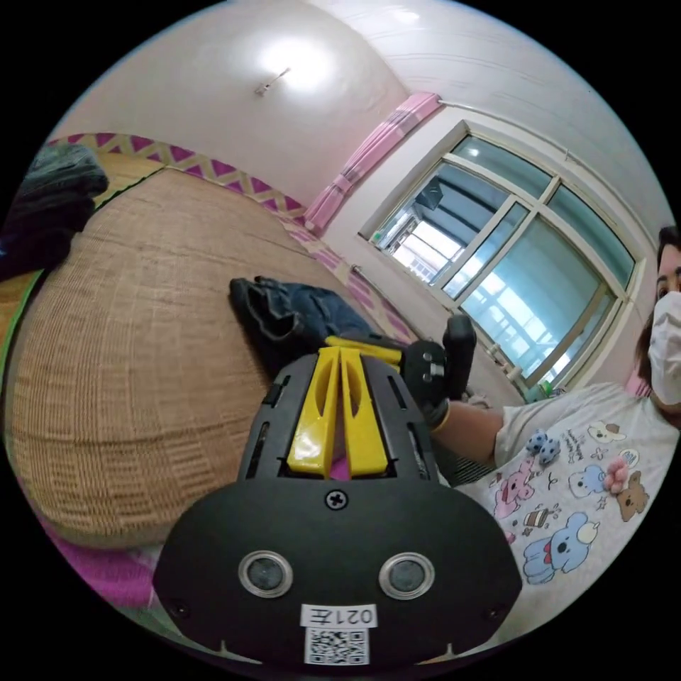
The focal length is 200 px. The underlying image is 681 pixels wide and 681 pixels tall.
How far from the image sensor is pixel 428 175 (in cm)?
180.5

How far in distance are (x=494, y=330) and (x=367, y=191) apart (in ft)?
6.967

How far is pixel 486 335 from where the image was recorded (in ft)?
5.278

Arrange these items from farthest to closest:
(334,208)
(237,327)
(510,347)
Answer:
(334,208)
(510,347)
(237,327)

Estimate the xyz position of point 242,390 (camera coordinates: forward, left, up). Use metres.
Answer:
(0.313, 0.172, -0.075)

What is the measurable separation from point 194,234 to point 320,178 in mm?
2418

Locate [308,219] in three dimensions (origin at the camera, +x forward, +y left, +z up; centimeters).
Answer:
(223.7, 45.3, 162.3)

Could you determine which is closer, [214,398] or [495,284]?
[214,398]

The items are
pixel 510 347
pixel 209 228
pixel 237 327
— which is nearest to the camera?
pixel 237 327

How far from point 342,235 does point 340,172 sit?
1028mm

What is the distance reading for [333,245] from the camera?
91.30 inches

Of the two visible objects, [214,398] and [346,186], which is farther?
[346,186]

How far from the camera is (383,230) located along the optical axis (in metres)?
2.107

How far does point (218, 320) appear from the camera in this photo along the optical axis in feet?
1.252

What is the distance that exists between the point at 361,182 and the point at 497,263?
1883mm

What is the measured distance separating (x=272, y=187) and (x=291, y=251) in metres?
1.684

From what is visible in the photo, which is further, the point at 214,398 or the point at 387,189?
the point at 387,189

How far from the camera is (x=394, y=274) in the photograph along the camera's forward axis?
76.18 inches

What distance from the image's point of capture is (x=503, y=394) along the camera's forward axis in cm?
141.2

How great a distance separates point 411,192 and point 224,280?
2.471 m

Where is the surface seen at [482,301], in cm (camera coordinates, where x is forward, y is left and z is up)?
(165.5, -135.0, 43.8)

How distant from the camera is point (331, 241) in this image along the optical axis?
232.8 centimetres

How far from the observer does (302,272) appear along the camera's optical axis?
3.031ft
